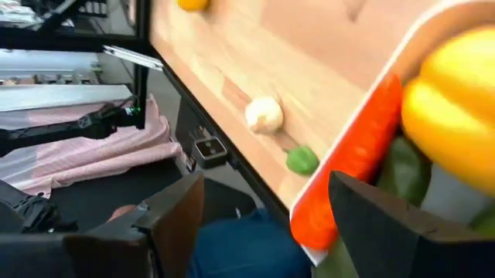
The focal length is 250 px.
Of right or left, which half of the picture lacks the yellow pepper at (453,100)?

Left

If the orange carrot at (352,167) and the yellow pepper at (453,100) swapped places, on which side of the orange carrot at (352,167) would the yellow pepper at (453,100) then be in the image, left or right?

Left

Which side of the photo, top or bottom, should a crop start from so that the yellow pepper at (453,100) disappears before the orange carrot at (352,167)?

Top

